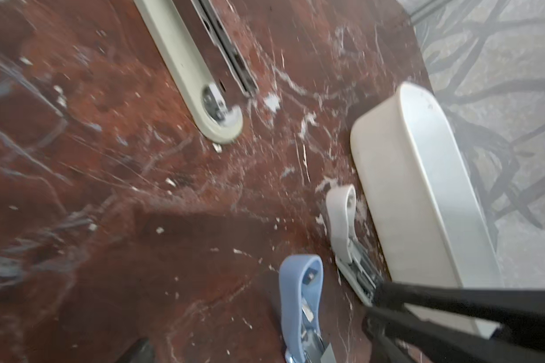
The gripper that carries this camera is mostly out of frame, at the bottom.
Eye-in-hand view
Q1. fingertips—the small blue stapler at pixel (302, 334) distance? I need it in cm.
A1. Around 8.5 centimetres, I'd say.

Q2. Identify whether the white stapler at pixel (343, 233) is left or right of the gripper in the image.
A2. Confirmed: right.

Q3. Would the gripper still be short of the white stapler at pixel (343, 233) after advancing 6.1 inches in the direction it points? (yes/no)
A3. no

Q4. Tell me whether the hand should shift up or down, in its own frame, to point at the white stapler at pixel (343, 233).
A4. Go down.

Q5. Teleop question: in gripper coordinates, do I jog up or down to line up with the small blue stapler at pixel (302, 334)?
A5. It's down.

